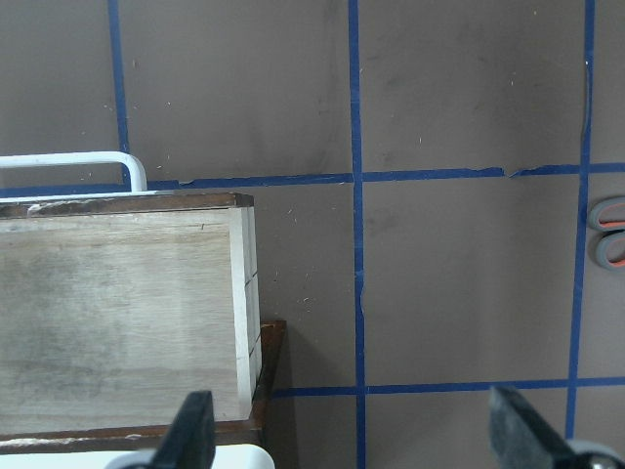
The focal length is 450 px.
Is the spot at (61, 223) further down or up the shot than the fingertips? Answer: up
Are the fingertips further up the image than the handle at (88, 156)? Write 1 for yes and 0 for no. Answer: 0
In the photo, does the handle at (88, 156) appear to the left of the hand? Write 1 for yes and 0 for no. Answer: 1
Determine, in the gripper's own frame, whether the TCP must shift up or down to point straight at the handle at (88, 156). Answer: up
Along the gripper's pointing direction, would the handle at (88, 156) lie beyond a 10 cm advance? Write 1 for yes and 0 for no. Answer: 1
